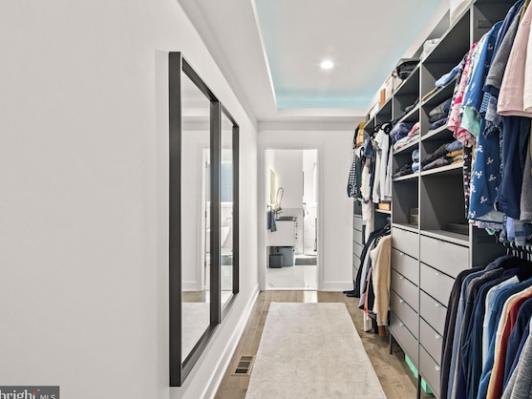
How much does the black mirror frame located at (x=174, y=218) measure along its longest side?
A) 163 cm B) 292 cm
A

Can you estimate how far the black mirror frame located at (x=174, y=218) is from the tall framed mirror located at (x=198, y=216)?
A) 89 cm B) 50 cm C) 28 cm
B

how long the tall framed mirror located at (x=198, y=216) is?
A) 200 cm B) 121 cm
A

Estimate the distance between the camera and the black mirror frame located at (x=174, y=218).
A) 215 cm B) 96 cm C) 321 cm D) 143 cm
A

